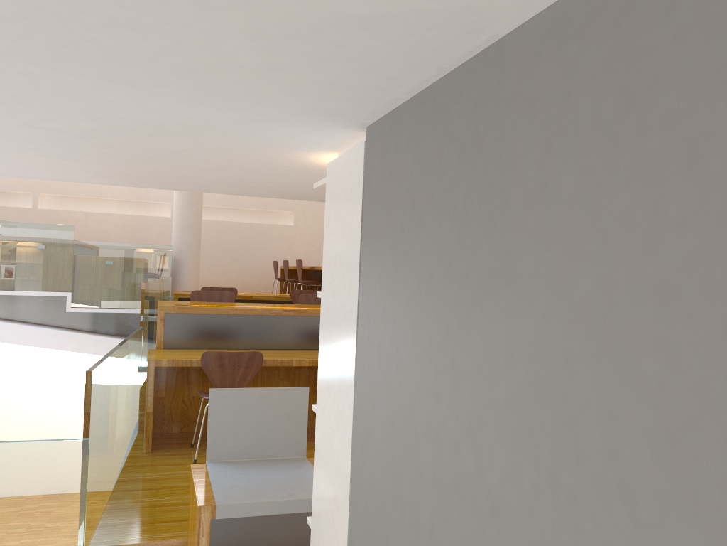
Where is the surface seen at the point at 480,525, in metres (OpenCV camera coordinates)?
(0.16, 0.35, 0.88)

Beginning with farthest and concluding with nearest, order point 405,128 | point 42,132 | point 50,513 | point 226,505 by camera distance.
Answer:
point 50,513 → point 226,505 → point 42,132 → point 405,128

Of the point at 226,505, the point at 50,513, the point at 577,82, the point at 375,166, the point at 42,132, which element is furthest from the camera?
the point at 50,513

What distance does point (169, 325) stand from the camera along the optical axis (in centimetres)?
461

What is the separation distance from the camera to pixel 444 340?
3.32ft

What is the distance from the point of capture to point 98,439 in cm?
282

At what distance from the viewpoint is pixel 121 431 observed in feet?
11.7

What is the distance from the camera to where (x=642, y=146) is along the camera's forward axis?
2.01 ft

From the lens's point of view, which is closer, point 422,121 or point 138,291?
point 422,121

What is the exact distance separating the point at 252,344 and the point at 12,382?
24.8 ft

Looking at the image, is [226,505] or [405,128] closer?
[405,128]

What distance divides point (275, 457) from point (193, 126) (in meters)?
1.84

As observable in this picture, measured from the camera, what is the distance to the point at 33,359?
1056cm

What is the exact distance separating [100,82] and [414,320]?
0.74 metres

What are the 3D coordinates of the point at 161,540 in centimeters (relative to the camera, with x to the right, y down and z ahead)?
(-89, 118, 278)

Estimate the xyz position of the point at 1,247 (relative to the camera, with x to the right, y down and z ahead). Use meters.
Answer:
(-3.98, -0.28, 6.92)

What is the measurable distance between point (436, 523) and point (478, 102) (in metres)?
0.66

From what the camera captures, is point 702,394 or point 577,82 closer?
point 702,394

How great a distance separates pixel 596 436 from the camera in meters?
0.66

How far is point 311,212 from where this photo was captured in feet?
39.0

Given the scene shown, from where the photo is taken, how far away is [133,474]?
3634 mm

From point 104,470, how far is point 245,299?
4166 mm
